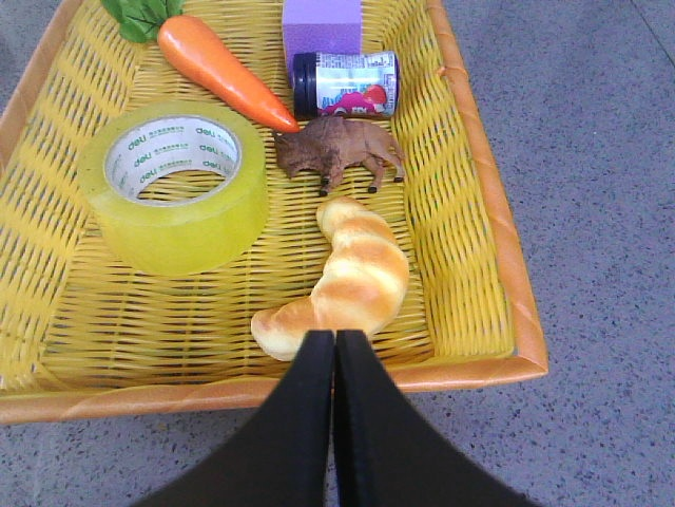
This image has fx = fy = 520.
What's the depth to the spot at x=108, y=341?
(1) 29.1cm (2) 95.2cm (3) 52.6cm (4) 16.1cm
1
Of the two, the spot at x=79, y=19 and the spot at x=576, y=462, which one is farther back?
(1) the spot at x=79, y=19 (2) the spot at x=576, y=462
1
How far away does the spot at x=498, y=67 sit from the point where this was shot?
(1) 67.9cm (2) 47.0cm
2
The spot at x=429, y=265 is how far from the camera?
(1) 133.0cm (2) 31.8cm (3) 65.0cm
2
What is the distance between the camera and the spot at x=178, y=108?
(1) 34.6cm (2) 19.8cm
1
The spot at x=383, y=198 is how far from the camera?
(1) 71.5cm (2) 36.2cm
2
The spot at x=383, y=198 is how far from the spot at x=498, y=67?
(1) 4.3cm (2) 20.1cm (3) 2.0cm (4) 9.3cm
2
